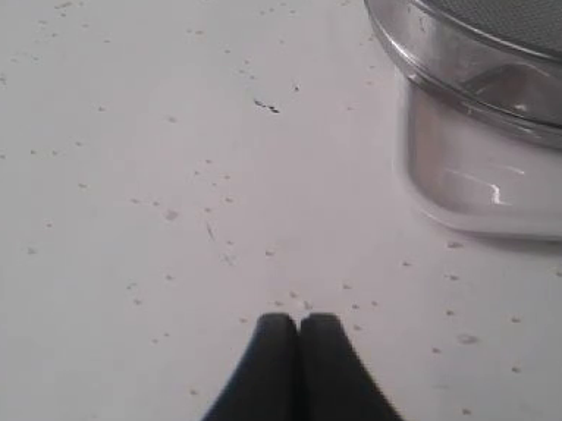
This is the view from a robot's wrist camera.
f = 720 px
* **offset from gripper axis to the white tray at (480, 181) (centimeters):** right 7.4 / down 3.0
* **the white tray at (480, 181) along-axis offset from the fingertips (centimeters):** 16.2
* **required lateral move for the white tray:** right
